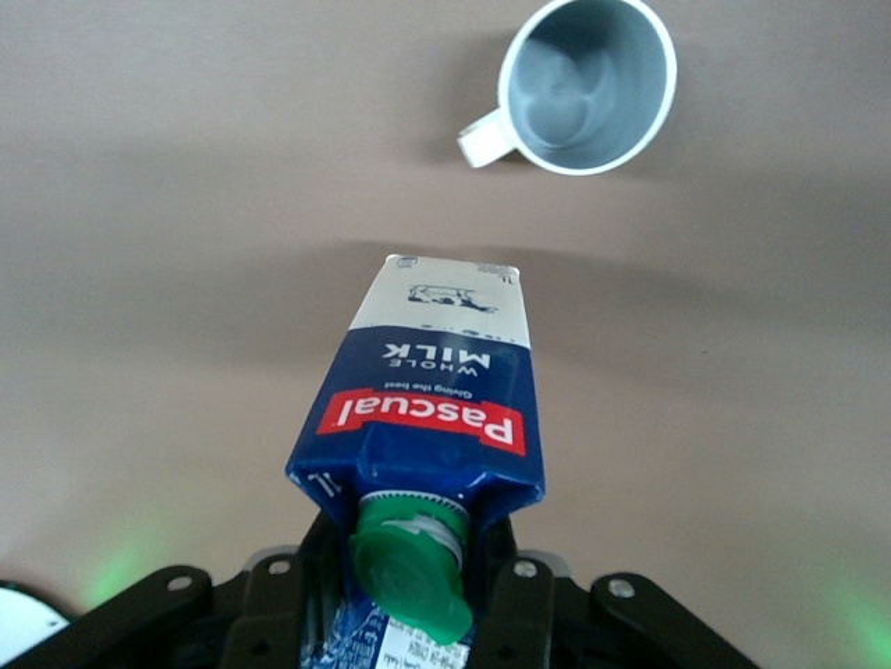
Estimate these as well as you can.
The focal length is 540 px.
If you cut out the cup located at (589, 68) and the green cap located at (409, 540) and pasted them in a row keeping their left-to-right order, which would be leftmost, the cup located at (589, 68) or the green cap located at (409, 540)? Answer: the green cap
Which side of the green cap located at (409, 540), right or left from the camera's view, is farther from the cup located at (589, 68) for a hand to reach in? Answer: left
Of the green cap located at (409, 540) and the cup located at (589, 68), is the cup located at (589, 68) the one that isn't nearer the camera? Answer: yes
Subtracting the camera distance of the green cap located at (409, 540) from that of the cup located at (589, 68), is the result positive or negative? Answer: positive
